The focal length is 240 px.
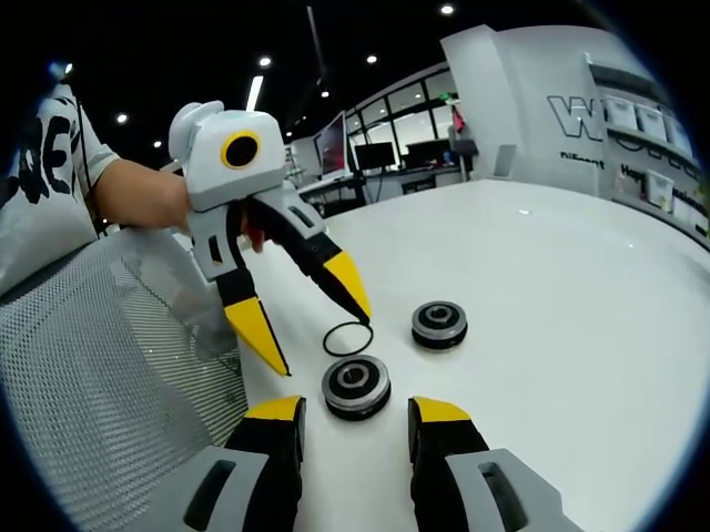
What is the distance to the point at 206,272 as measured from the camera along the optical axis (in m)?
0.123

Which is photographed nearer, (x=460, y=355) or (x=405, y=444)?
(x=405, y=444)

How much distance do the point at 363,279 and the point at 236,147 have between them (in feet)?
0.661

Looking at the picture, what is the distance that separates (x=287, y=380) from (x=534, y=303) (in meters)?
0.223

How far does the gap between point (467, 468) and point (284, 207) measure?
0.183 metres

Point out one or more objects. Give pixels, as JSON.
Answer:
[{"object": "loose rubber ring", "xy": [347, 339]}]

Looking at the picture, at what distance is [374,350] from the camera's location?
17.5 centimetres

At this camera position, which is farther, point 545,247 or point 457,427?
point 545,247

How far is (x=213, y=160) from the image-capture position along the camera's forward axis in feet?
0.376

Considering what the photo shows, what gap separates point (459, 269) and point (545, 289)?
10.4 cm

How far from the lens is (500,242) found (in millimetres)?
298

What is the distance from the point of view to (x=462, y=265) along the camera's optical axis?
26.2 cm

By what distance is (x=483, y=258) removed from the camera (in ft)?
0.869

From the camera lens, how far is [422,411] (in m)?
0.086

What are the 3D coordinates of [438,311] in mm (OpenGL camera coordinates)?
(62, -22, -170)

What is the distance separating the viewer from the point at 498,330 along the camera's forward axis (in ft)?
0.519

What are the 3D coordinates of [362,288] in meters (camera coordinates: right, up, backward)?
(0.003, -0.003, -0.154)

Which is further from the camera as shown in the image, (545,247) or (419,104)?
(419,104)
